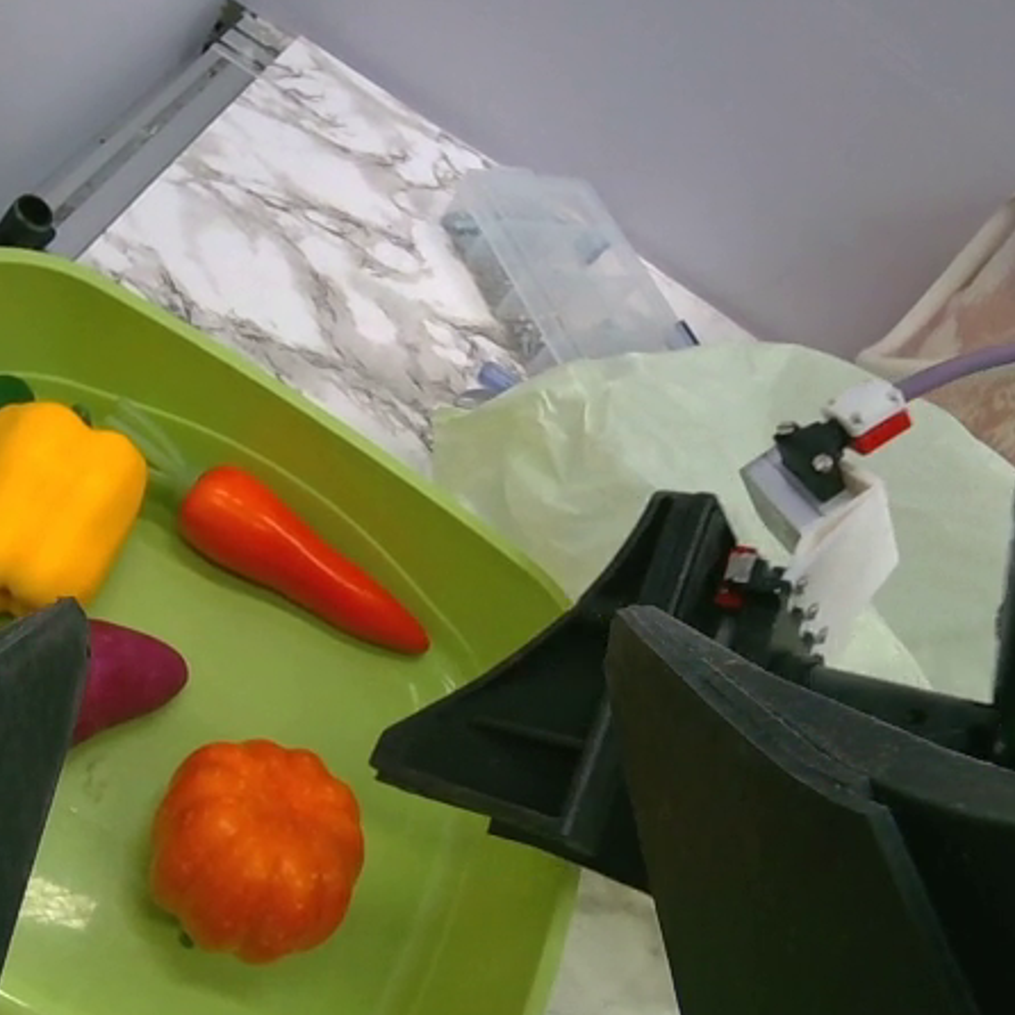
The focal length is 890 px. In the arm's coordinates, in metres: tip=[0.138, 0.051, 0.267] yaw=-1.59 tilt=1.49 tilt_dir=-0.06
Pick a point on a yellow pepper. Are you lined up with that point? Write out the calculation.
Yellow pepper: at (51, 490)
Spot straight below the gripper: (85, 906)
Offset right in the picture ≈ -0.050 m
Offset up in the picture ≈ 0.134 m
Picture right, in the arm's axes = (cos(yaw), sin(yaw)) = (cos(-1.59), sin(-1.59)) = (-0.019, -1.000)
Picture up, in the arm's axes = (-sin(yaw), cos(yaw)) = (1.000, -0.019)
Move = offset right × picture right + offset up × picture up = -0.050 × (-0.019, -1.000) + 0.134 × (1.000, -0.019) = (0.135, 0.047) m
New position = tip + move = (0.138, 0.051) + (0.135, 0.047) = (0.273, 0.098) m
Distance to move = √(0.135² + 0.047²) = 0.143 m
Lined up (within 0.02 m)? 0.143 ≥ 0.02, so no
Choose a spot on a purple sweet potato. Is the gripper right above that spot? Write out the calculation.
Purple sweet potato: at (137, 672)
Spot straight below the gripper: (85, 906)
Offset right in the picture ≈ -0.001 m
Offset up in the picture ≈ 0.081 m
Picture right, in the arm's axes = (cos(yaw), sin(yaw)) = (cos(-1.59), sin(-1.59)) = (-0.019, -1.000)
Picture up, in the arm's axes = (-sin(yaw), cos(yaw)) = (1.000, -0.019)
Move = offset right × picture right + offset up × picture up = -0.001 × (-0.019, -1.000) + 0.081 × (1.000, -0.019) = (0.081, -0.001) m
New position = tip + move = (0.138, 0.051) + (0.081, -0.001) = (0.219, 0.050) m
Distance to move = √(0.081² + (-0.001)²) = 0.081 m
Lined up (within 0.02 m)? 0.081 ≥ 0.02, so no
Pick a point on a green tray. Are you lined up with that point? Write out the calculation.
Green tray: at (440, 963)
Spot straight below the gripper: (85, 906)
Offset right in the picture ≈ 0.141 m
Offset up in the picture ≈ -0.013 m
Picture right, in the arm's axes = (cos(yaw), sin(yaw)) = (cos(-1.59), sin(-1.59)) = (-0.019, -1.000)
Picture up, in the arm's axes = (-sin(yaw), cos(yaw)) = (1.000, -0.019)
Move = offset right × picture right + offset up × picture up = 0.141 × (-0.019, -1.000) + (-0.013) × (1.000, -0.019) = (-0.016, -0.141) m
New position = tip + move = (0.138, 0.051) + (-0.016, -0.141) = (0.122, -0.090) m
Distance to move = √((-0.016)² + (-0.141)²) = 0.142 m
Lined up (within 0.02 m)? 0.142 ≥ 0.02, so no
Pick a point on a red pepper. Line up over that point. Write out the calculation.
Red pepper: at (237, 524)
Spot straight below the gripper: (85, 906)
Offset right in the picture ≈ 0.033 m
Offset up in the picture ≈ 0.163 m
Picture right, in the arm's axes = (cos(yaw), sin(yaw)) = (cos(-1.59), sin(-1.59)) = (-0.019, -1.000)
Picture up, in the arm's axes = (-sin(yaw), cos(yaw)) = (1.000, -0.019)
Move = offset right × picture right + offset up × picture up = 0.033 × (-0.019, -1.000) + 0.163 × (1.000, -0.019) = (0.162, -0.036) m
New position = tip + move = (0.138, 0.051) + (0.162, -0.036) = (0.300, 0.015) m
Distance to move = √(0.162² + (-0.036)²) = 0.166 m
Lined up before moving (within 0.02 m)? 0.166 ≥ 0.02, so no
